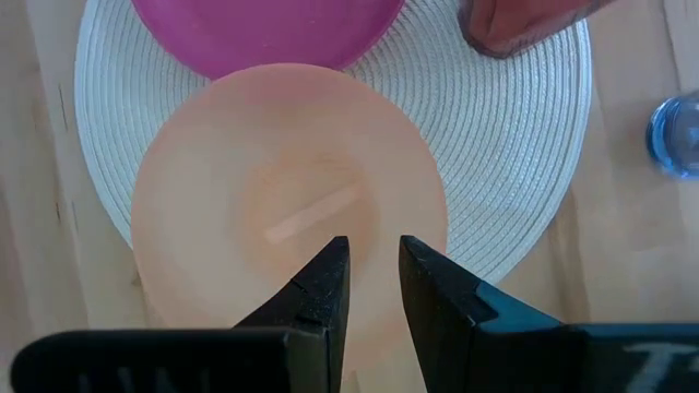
How far back from the lens is the bowl @ (291,218)?
A) 166 millimeters
B) 238 millimeters
C) 340 millimeters
=> B)
Which is more close to camera, point (628,158) or point (206,92)?
A) point (628,158)
B) point (206,92)
=> B)
Point (568,287) nearer to the lens than point (322,296)?
A) Yes
B) No
=> B)
How far is the bowl @ (291,218) away from point (635,219)?
A) 249 millimeters
B) 59 millimeters
C) 96 millimeters
D) 154 millimeters
=> A)
what is distance of point (569,63) to the camera
A) 414 millimeters
B) 252 millimeters
=> B)
distance camera point (635,219)
A) 545 millimeters
B) 372 millimeters
C) 254 millimeters
D) 797 millimeters
=> C)
